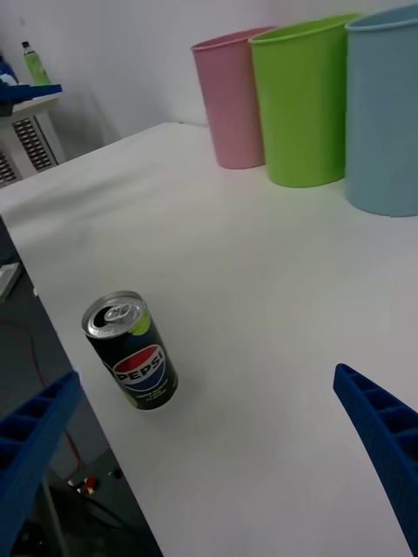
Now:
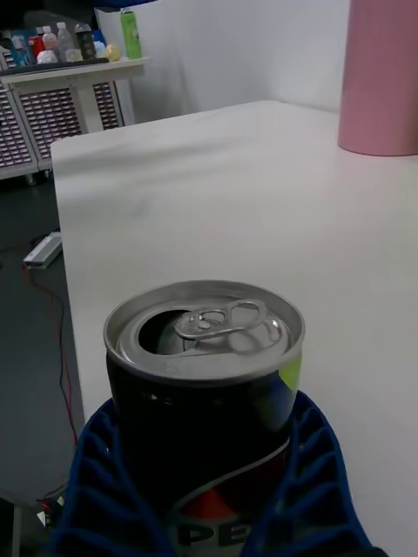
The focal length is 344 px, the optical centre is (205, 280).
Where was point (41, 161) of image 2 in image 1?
out of view
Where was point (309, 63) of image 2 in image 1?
[193, 91]
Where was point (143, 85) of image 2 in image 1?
[60, 110]
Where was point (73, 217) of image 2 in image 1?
[35, 257]
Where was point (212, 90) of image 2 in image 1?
[124, 114]
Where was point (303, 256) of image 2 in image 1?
[187, 254]
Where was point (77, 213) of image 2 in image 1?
[36, 254]
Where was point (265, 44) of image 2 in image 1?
[157, 76]
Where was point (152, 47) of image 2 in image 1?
[61, 76]
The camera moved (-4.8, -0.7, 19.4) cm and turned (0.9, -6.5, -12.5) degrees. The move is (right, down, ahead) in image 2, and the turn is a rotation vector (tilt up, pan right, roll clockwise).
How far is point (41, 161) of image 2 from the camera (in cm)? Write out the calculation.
In image 1: out of view, so can't triangulate
Depth by eye ≈ 331.9 cm
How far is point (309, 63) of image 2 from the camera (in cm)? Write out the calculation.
In image 1: (193, 91)
Lens distortion: too large to triangulate
Depth by eye ≈ 78.5 cm
